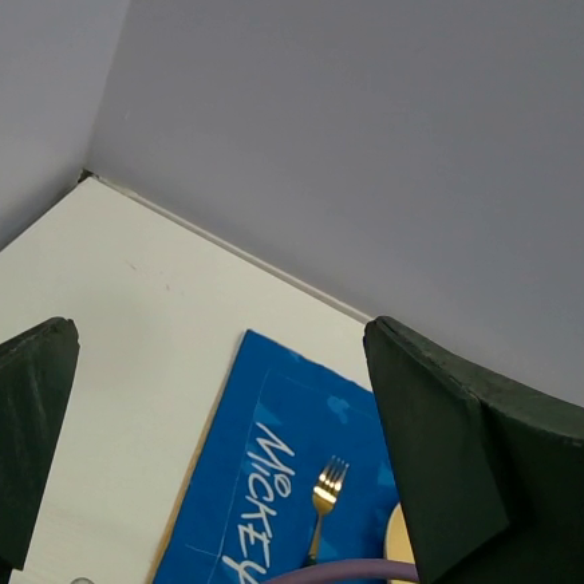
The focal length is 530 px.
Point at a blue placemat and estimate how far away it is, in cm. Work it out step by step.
Position in the image: (287, 415)
Opposite edges: (200, 456), (385, 524)
Size in pixels = √((385 - 200)² + (524 - 456)²) = 197 px
Physical size ≈ 20.5 cm
Depth = focal length · physical size / size in pixels = 530 · 20.5 / 197 = 55.2 cm
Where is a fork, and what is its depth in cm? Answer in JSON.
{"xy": [328, 484], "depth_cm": 53.5}
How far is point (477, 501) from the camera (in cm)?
8.3
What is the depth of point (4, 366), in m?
0.11
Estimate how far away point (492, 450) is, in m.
0.08
